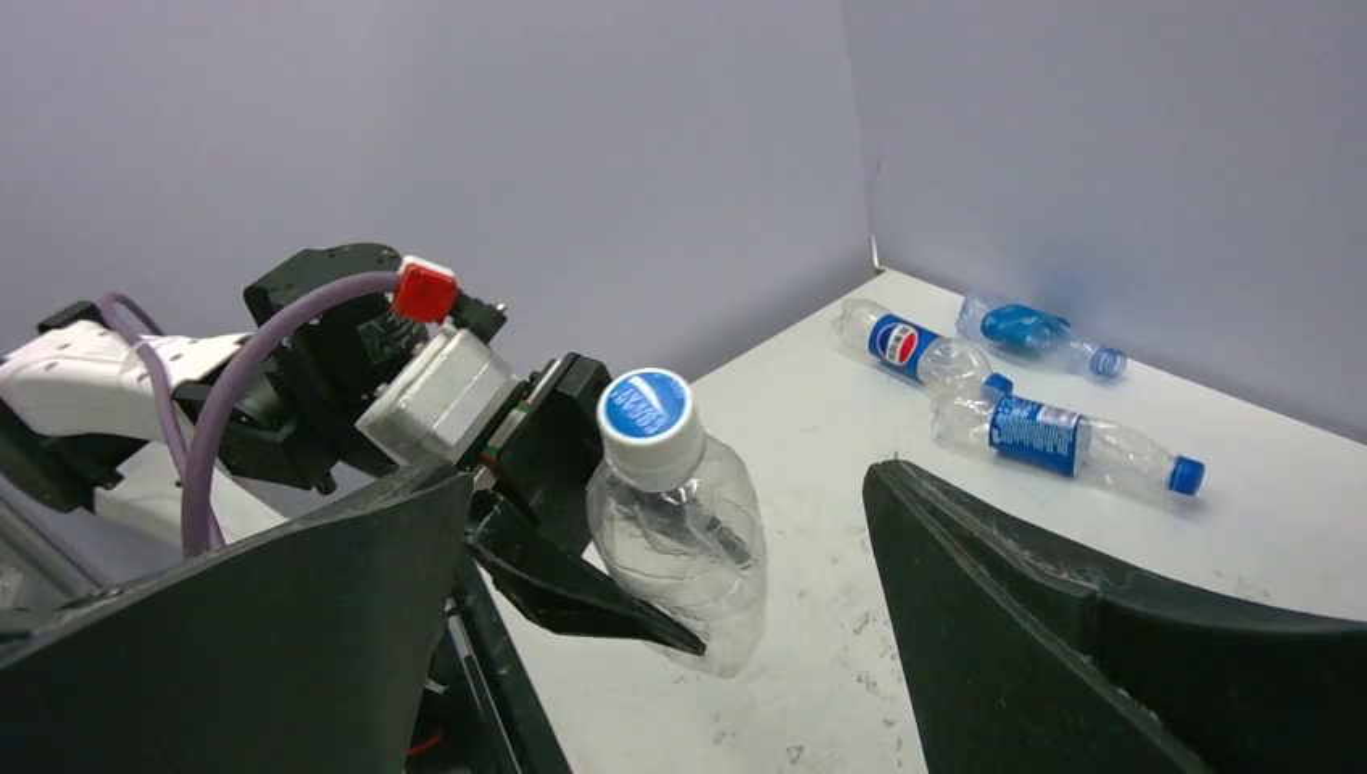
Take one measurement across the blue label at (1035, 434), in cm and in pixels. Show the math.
True size ~ 5.6 cm
Opposite edges: (1027, 462), (1044, 405)
Size in the image = sqrt((1044 - 1027)**2 + (462 - 405)**2) = 59 px
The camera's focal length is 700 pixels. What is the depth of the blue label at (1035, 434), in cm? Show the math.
Distance from the camera = focal length * true size / size in the image = 700 * 5.6 / 59 = 66.4 cm
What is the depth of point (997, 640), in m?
0.091
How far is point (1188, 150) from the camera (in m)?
0.613
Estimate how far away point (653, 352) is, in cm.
93.7
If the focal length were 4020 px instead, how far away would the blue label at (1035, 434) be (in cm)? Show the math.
Distance from the camera = focal length * true size / size in the image = 4020 * 5.6 / 59 = 381.6 cm
